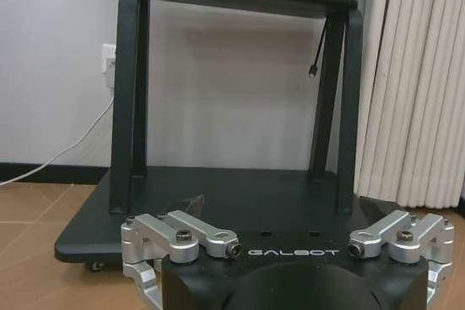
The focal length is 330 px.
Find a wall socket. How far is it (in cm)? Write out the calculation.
Position in the image: (107, 48)
Opposite edges: (108, 44), (108, 86)
Size in the image = 86 - 44 = 42 px
Actual size ≈ 12.0 cm
Depth = focal length * actual size / size in the image = 330 * 12.0 / 42 = 94.3 cm
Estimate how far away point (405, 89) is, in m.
0.931
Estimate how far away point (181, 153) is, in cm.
104.0
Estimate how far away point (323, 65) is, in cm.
93.6
